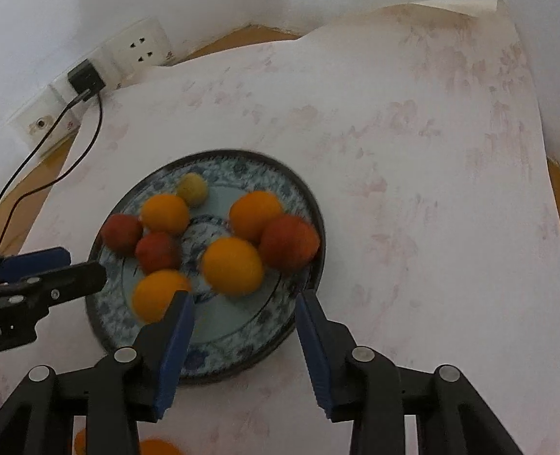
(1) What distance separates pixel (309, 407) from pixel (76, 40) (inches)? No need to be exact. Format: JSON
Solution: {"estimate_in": 19}
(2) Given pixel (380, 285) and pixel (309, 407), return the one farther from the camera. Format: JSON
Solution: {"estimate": "pixel (380, 285)"}
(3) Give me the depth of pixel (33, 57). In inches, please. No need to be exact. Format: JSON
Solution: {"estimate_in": 10}
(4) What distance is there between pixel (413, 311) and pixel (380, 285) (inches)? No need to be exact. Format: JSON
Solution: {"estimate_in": 1}
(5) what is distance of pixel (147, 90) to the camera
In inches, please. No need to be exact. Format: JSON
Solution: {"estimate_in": 13}
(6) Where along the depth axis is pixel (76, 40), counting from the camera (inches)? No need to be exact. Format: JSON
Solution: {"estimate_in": 11}
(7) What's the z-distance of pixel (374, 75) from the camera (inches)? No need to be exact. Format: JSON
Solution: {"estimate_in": 11}
